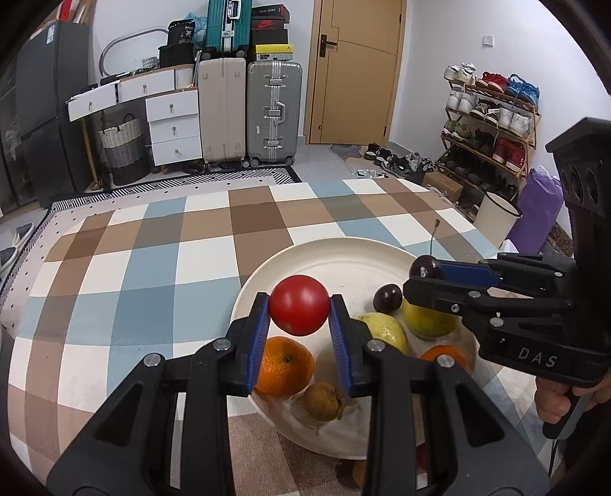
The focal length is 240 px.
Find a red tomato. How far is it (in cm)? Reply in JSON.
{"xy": [299, 304], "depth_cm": 11.0}
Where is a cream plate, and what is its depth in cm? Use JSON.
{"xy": [335, 260], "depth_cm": 26.9}
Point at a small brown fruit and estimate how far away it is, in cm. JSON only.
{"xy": [322, 401], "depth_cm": 13.2}
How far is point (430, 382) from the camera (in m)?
0.058
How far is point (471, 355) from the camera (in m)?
0.152
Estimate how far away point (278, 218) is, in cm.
35.2
